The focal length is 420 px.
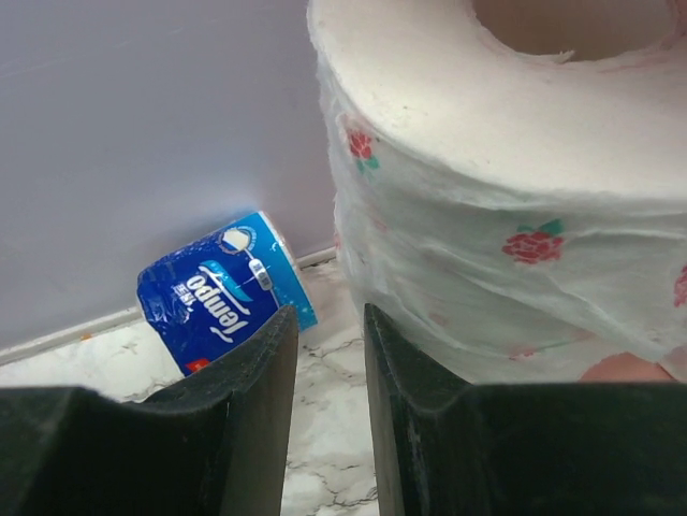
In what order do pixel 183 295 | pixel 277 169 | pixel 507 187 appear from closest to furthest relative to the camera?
pixel 507 187 → pixel 183 295 → pixel 277 169

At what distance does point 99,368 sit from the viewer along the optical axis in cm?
39.0

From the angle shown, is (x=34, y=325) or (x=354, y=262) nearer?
(x=354, y=262)

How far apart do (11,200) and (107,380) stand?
176 millimetres

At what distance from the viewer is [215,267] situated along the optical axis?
305mm

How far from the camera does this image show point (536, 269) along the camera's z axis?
4.03 inches

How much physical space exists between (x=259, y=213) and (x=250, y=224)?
16 mm

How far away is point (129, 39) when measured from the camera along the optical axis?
0.788ft

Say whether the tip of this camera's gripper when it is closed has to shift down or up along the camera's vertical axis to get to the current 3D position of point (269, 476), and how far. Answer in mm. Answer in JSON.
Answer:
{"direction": "down", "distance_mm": 28}

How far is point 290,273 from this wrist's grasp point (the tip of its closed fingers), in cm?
16.8

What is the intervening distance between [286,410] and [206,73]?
235 millimetres

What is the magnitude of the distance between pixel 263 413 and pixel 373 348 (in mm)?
32

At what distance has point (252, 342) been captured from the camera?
0.354 ft

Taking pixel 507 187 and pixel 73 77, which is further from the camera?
pixel 73 77

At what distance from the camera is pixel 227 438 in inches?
2.42

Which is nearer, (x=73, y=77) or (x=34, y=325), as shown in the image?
(x=73, y=77)

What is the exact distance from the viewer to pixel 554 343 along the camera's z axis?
0.436ft

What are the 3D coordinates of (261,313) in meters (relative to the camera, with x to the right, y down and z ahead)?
(-0.063, 0.039, 0.311)

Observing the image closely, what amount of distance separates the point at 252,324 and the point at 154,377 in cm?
13.9

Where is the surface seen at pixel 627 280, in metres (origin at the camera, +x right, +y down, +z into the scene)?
(0.068, 0.005, 0.101)

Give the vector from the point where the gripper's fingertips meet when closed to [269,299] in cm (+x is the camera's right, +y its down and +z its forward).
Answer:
(-5.0, 0.9, 16.2)

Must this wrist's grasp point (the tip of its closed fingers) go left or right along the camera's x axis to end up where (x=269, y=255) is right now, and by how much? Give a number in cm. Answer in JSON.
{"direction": "left", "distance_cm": 5.0}

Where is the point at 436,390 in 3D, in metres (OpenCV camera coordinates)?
(0.016, 0.023, 0.075)

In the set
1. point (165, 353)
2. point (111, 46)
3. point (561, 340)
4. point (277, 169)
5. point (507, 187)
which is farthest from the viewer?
point (165, 353)

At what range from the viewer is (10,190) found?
0.947ft

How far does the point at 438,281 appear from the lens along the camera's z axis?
0.118 meters

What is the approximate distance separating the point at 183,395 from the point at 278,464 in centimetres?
4.3
